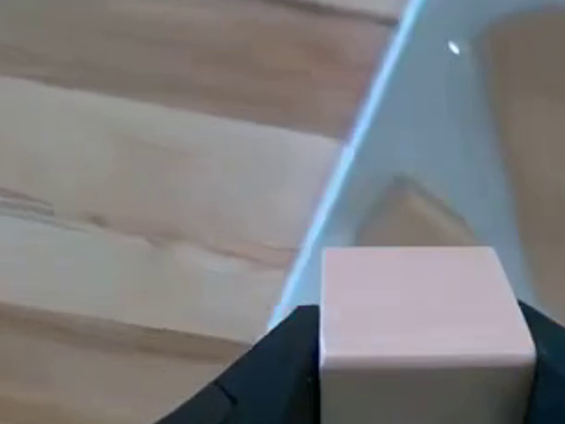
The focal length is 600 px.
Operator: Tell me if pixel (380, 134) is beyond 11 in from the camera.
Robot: no
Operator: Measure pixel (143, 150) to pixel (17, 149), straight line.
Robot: 1.8 in
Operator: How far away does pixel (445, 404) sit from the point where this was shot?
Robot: 3.2 in
